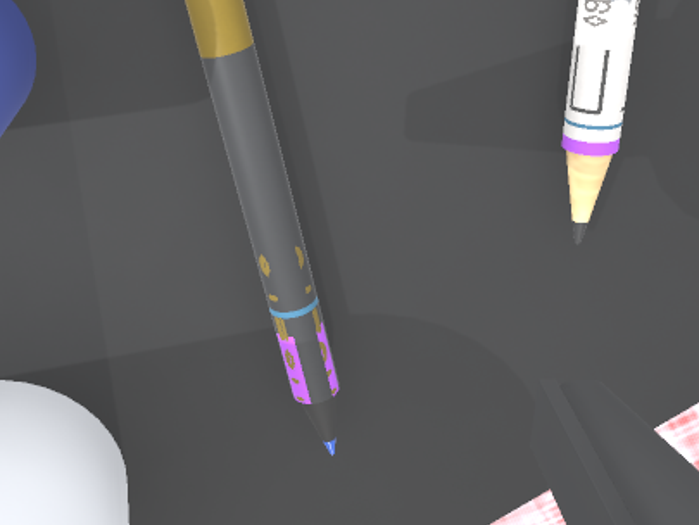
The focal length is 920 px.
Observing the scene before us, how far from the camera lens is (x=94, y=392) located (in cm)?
20.8

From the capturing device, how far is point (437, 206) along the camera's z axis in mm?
198

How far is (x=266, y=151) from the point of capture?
0.582ft

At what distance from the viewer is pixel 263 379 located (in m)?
0.212

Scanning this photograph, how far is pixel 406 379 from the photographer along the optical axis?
21.7 cm

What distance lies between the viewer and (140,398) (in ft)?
0.690

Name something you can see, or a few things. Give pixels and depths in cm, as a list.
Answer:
- pen (242, 109): 17.2 cm

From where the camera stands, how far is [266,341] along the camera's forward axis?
0.682 feet
